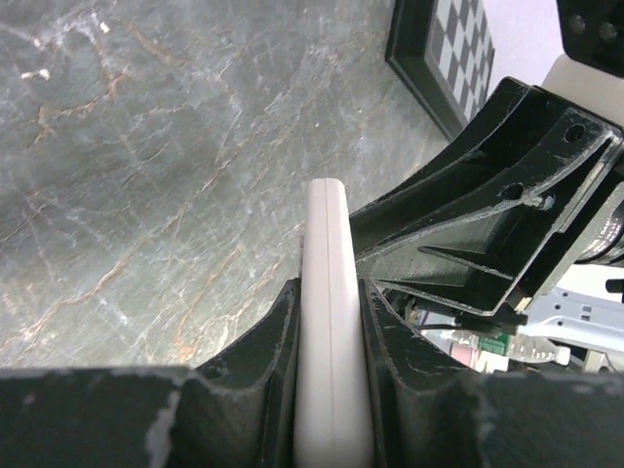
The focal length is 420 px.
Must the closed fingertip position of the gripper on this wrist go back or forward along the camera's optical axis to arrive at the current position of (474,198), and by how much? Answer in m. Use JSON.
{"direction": "forward", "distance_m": 0.030}

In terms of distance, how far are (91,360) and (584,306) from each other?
0.48 m

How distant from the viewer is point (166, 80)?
199mm

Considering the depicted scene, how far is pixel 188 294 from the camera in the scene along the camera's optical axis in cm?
23.5

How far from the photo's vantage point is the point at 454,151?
0.667 ft

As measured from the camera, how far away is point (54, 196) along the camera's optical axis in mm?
167

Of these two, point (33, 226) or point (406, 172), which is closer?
point (33, 226)

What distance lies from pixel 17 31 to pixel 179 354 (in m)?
0.16

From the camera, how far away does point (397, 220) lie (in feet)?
0.66

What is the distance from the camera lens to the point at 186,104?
21.1cm

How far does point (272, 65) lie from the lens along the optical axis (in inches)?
10.26

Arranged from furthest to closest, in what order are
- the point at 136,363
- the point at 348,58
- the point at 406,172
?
the point at 406,172 → the point at 348,58 → the point at 136,363

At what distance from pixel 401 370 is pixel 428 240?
4.74 inches

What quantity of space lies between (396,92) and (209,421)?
1.415 ft

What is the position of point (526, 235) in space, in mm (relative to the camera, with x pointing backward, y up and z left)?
(-187, -1, -99)

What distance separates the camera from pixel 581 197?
172 mm

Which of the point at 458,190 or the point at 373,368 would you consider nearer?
the point at 373,368

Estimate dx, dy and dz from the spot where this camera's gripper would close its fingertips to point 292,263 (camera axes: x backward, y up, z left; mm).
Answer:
(-169, -3, 23)

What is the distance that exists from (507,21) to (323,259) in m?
0.68

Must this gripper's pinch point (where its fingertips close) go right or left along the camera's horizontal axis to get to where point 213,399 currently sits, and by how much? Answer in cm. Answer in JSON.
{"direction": "left", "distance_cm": 1.8}

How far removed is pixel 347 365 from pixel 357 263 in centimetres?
9.0

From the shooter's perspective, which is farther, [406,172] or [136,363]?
[406,172]

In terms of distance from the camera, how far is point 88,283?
18.5cm

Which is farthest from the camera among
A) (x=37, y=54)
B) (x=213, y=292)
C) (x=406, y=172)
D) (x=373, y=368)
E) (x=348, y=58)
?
(x=406, y=172)

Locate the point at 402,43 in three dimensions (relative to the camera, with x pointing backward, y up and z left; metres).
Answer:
(-0.389, 0.178, -0.085)

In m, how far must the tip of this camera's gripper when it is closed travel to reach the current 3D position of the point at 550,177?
0.10

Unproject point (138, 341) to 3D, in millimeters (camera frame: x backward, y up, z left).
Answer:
(-212, -53, 85)
